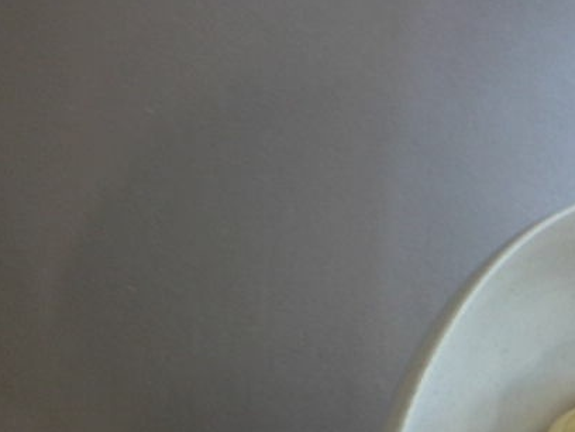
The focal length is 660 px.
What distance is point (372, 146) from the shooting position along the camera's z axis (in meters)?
0.305

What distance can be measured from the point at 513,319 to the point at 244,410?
122 mm

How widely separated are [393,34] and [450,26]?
38mm

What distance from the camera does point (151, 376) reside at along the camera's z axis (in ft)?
0.802

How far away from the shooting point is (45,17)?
239mm

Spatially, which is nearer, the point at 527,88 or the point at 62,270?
the point at 62,270

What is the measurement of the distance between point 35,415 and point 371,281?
14.9 cm

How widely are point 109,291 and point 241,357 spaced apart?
5.9 centimetres

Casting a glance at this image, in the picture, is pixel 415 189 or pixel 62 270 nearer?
pixel 62 270

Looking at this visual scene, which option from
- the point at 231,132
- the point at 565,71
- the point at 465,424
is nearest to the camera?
the point at 465,424

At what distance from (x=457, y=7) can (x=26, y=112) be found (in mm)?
220

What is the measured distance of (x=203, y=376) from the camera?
254 millimetres

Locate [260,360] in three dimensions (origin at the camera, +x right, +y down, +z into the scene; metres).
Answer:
(-0.011, 0.059, 0.266)

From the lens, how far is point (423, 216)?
0.315m

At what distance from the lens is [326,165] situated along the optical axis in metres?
0.291

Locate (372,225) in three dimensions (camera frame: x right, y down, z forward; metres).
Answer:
(0.039, 0.004, 0.301)

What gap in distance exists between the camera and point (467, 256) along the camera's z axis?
1.071 ft

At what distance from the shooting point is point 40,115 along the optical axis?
234mm

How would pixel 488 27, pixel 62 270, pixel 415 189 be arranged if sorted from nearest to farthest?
pixel 62 270 → pixel 415 189 → pixel 488 27

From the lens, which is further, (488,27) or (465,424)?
(488,27)

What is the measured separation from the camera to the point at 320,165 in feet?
0.951

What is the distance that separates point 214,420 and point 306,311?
0.059m

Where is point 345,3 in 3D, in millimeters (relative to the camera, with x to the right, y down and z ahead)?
(27, -98, 305)
